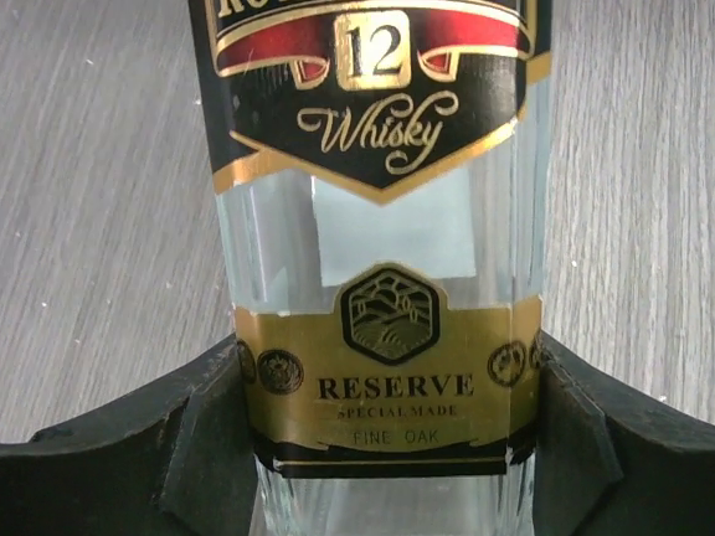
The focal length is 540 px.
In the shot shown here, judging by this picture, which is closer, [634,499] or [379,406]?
[634,499]

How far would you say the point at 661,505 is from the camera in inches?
2.28

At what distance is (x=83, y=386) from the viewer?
0.201 meters

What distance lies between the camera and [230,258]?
10.5cm

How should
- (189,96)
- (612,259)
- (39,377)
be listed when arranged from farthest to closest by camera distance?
(189,96)
(39,377)
(612,259)

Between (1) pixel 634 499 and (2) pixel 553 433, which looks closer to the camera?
(1) pixel 634 499

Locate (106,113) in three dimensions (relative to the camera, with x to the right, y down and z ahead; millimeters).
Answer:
(-104, -65, 232)

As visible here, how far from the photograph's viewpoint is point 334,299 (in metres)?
0.098

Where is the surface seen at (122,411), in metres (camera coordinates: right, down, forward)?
(-0.037, 0.023, 0.089)

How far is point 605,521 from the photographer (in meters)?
0.075

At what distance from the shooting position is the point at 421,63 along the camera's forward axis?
0.086m

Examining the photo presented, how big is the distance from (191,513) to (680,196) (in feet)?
0.605

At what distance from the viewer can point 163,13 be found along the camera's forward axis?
0.795ft

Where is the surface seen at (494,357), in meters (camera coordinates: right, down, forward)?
(0.026, 0.017, 0.098)

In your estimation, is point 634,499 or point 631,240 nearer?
point 634,499

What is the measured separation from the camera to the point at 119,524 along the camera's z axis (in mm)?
68

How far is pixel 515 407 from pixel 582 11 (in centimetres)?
18.1

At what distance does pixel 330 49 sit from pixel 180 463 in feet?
0.228

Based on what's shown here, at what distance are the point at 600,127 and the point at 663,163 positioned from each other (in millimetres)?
27

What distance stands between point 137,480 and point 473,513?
0.066 m

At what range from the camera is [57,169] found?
22.8 centimetres

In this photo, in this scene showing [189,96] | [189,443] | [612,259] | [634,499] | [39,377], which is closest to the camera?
[634,499]
